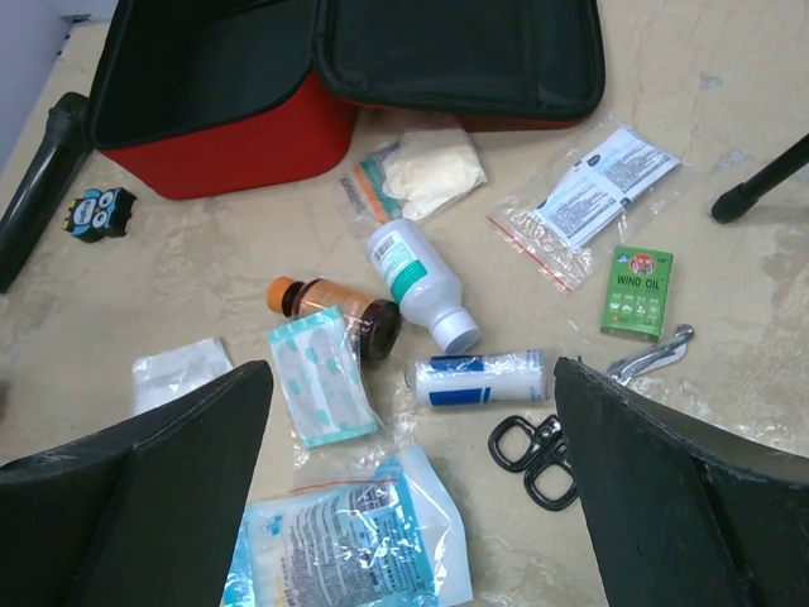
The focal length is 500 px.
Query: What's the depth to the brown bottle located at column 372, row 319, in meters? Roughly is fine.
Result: 0.33m
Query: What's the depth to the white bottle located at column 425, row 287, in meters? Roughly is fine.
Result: 0.33m
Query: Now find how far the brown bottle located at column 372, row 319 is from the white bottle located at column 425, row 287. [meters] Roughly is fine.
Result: 0.04m
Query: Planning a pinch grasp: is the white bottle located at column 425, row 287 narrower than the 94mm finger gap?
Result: yes
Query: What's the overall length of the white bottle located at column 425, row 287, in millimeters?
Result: 104mm
